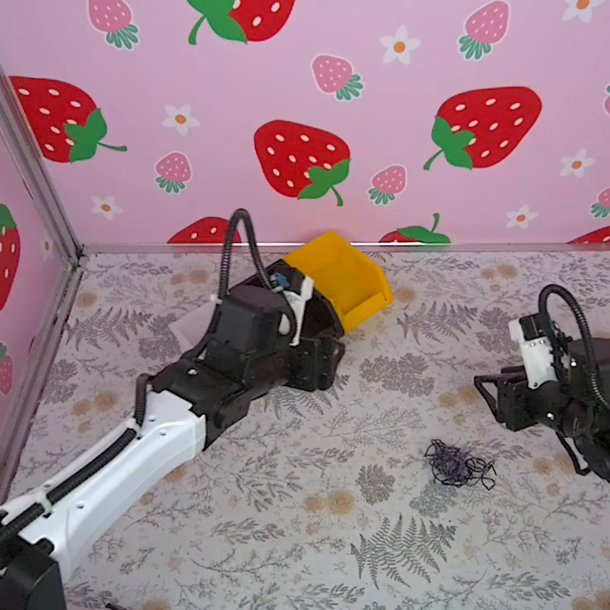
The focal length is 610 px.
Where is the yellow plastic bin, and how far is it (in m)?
(358, 285), 1.104 m
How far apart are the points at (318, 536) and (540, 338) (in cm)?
42.0
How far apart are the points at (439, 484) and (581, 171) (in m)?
0.642
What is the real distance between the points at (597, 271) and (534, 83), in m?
0.408
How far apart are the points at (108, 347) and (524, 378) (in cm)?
72.0
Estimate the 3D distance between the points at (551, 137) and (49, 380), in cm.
98.1
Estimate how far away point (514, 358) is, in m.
1.069
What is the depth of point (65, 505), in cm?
45.8
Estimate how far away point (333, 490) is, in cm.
91.6
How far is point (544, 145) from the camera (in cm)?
109.7
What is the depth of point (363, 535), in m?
0.871
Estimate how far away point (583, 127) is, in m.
1.071
